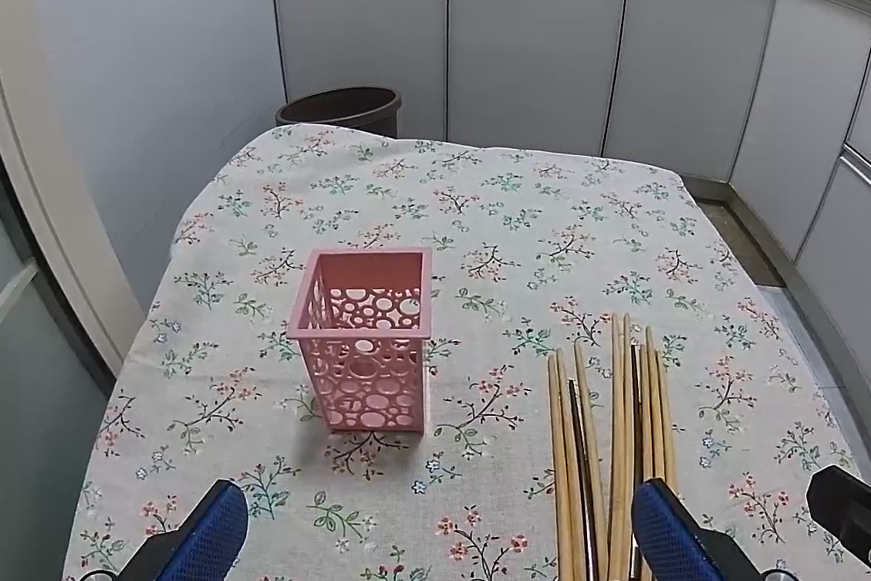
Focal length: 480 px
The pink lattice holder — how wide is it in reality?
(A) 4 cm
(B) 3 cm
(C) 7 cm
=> (C) 7 cm
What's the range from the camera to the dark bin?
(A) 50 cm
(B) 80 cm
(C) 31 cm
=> (B) 80 cm
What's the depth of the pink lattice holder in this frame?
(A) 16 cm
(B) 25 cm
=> (B) 25 cm
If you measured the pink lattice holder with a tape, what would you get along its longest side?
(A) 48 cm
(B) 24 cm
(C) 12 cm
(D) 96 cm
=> (C) 12 cm
